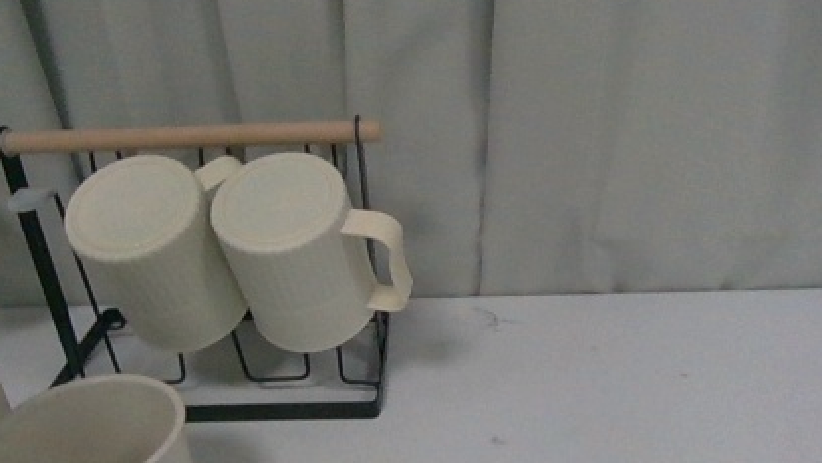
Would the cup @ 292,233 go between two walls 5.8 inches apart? yes
